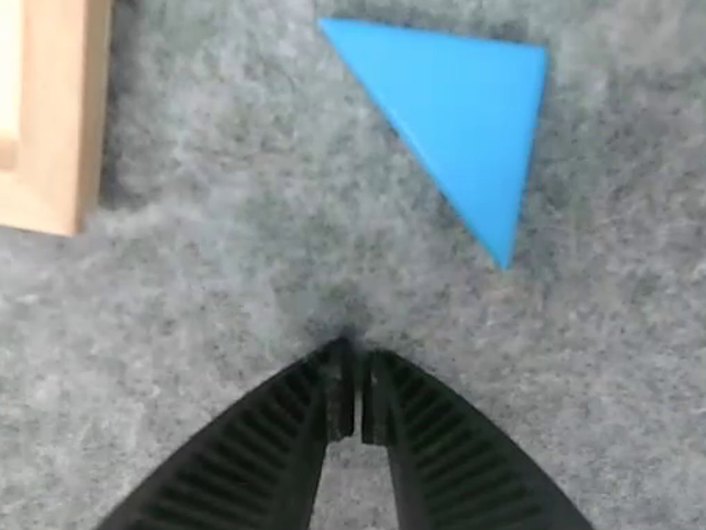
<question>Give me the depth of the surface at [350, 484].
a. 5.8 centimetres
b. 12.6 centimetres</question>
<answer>b. 12.6 centimetres</answer>
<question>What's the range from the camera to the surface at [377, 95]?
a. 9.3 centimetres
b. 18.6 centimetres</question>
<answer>a. 9.3 centimetres</answer>
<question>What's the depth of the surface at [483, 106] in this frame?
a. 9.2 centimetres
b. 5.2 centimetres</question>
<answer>a. 9.2 centimetres</answer>
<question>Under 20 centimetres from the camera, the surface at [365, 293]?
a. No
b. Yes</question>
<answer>b. Yes</answer>
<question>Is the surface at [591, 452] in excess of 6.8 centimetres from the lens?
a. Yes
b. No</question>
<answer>a. Yes</answer>
